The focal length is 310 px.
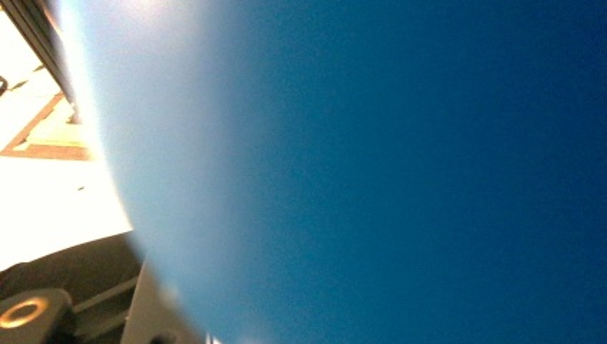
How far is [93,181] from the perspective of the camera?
1.148 metres

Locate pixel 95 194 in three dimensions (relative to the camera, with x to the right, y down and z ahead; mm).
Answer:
(-742, 81, 1105)

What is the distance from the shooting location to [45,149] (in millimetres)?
1243

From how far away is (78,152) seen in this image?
1.236 metres

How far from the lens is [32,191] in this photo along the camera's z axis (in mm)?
1101

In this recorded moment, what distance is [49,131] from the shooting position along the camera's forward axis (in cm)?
131.6

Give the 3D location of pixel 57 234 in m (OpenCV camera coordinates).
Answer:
(-0.778, 0.199, 0.980)

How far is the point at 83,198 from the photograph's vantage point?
108.9cm

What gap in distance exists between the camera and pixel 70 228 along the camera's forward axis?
3.274 ft

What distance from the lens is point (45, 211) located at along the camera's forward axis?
41.17 inches

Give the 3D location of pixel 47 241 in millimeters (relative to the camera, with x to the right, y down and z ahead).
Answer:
(-795, 218, 963)

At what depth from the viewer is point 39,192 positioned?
3.605ft
